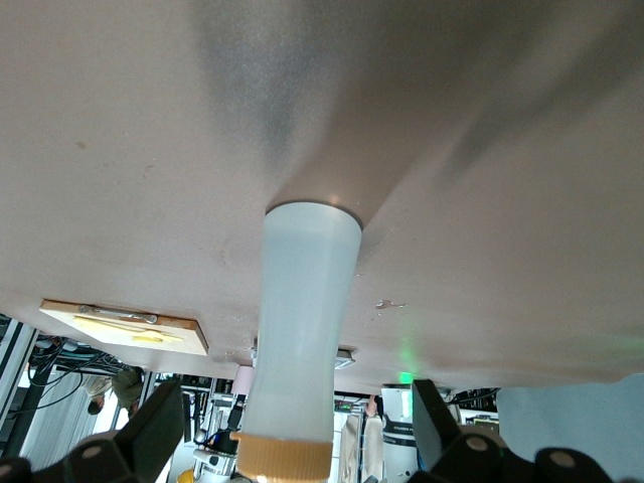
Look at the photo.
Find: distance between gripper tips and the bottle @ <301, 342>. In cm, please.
approximately 5.9 cm

